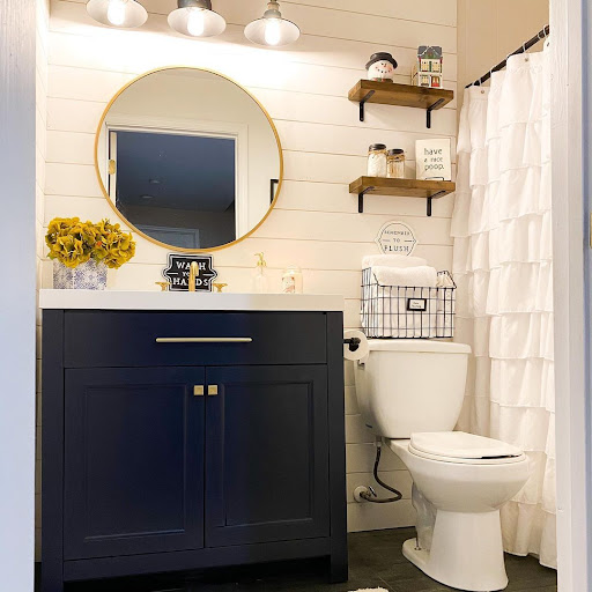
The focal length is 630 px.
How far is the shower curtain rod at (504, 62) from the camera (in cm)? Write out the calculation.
Edges: (467, 88), (549, 26)
Real size ~ 39.9 cm
Size in the image = sqrt((549 - 467)**2 + (88 - 26)**2) = 103 px
Depth = focal length * real size / size in the image = 630 * 39.9 / 103 = 244.0 cm
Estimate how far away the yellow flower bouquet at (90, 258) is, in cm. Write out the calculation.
Edges: (47, 254), (135, 254)
Real size ~ 29.8 cm
Size in the image = 135 - 47 = 88 px
Depth = focal length * real size / size in the image = 630 * 29.8 / 88 = 213.3 cm
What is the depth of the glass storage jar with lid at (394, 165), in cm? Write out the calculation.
Edges: (395, 148), (395, 178)
Real size ~ 12.7 cm
Size in the image = 178 - 148 = 30 px
Depth = focal length * real size / size in the image = 630 * 12.7 / 30 = 266.7 cm
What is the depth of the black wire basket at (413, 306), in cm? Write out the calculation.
Edges: (360, 302), (454, 302)
Real size ~ 38.7 cm
Size in the image = 454 - 360 = 94 px
Depth = focal length * real size / size in the image = 630 * 38.7 / 94 = 259.4 cm
